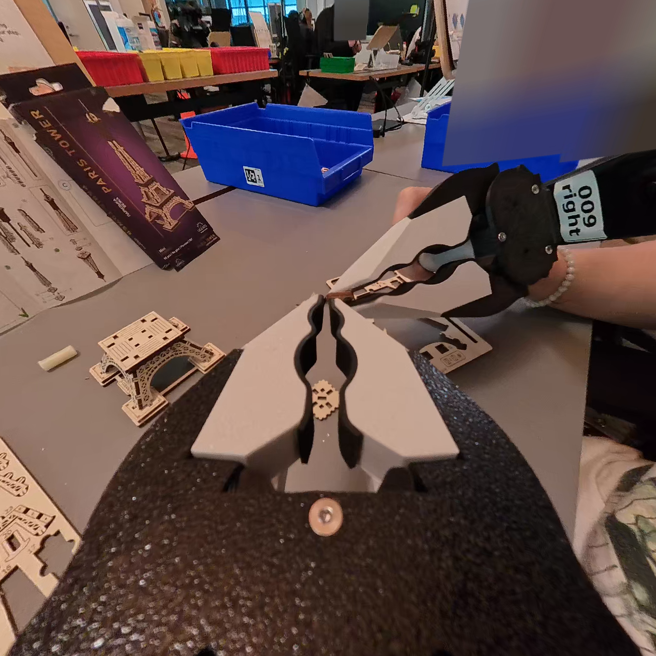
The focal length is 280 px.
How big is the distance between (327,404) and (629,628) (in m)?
0.193

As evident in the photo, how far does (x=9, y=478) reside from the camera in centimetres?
18.2

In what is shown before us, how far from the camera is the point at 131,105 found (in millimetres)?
1342

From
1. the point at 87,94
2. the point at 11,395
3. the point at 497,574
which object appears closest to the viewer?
the point at 497,574

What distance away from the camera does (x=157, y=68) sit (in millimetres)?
1367

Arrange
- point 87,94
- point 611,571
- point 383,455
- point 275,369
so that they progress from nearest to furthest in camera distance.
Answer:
1. point 383,455
2. point 275,369
3. point 611,571
4. point 87,94

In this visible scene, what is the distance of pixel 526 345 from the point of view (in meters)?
0.260

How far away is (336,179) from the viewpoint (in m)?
0.467

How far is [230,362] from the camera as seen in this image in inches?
3.59

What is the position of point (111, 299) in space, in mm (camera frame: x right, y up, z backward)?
(-245, 32, -311)

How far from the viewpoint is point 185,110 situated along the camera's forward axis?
1.578 meters

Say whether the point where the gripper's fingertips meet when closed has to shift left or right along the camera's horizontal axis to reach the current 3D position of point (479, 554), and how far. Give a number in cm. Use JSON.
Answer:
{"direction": "right", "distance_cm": 2.5}

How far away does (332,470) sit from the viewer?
0.187 m

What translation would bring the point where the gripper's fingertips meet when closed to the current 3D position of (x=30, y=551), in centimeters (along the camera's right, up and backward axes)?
(-16.9, -14.1, -0.3)

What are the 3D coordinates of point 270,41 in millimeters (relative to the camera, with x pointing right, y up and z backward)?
(-916, 4531, -4353)

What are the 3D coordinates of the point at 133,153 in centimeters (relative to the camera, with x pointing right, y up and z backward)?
(-22.9, 20.6, -32.4)

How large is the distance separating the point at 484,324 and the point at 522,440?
0.384 feet

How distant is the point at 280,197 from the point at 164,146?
11.334ft

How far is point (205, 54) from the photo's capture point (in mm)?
1497

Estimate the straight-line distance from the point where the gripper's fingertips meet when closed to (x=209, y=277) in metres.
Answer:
0.242

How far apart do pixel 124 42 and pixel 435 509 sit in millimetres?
2404

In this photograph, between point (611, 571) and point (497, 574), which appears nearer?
point (497, 574)

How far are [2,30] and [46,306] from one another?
27.1 centimetres

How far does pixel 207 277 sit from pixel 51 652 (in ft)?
1.109

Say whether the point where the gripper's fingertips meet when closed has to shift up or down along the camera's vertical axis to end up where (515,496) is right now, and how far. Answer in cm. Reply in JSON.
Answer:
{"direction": "down", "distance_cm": 4.9}

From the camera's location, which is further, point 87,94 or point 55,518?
point 87,94
